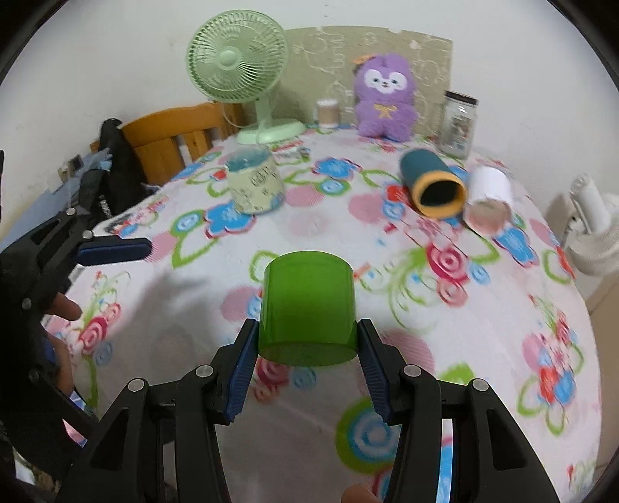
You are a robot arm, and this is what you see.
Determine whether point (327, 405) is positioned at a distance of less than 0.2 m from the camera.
Yes
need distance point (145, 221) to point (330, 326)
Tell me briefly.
Somewhere around 0.351 m.
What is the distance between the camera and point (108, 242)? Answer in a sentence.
Point (108, 242) sits about 0.112 m away.
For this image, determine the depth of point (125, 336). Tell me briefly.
Looks like 0.173 m.
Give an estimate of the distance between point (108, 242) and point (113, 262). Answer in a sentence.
They're about 0.015 m apart.
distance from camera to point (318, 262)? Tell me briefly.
Close to 0.114 m.
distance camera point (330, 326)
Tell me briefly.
Looks like 0.098 m.
